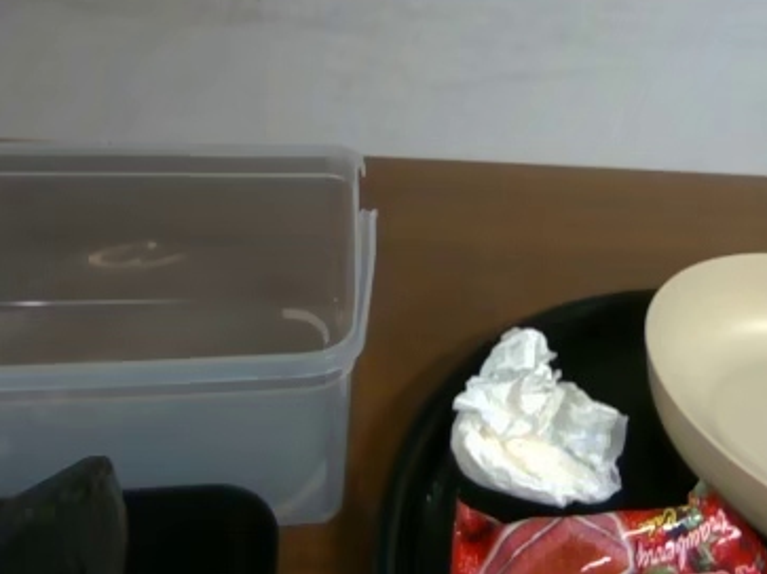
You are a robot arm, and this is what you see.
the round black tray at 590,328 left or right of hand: right
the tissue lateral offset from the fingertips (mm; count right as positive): 30
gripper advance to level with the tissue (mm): 159
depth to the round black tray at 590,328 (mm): 409
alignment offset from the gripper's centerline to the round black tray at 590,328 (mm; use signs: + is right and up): [73, -151]
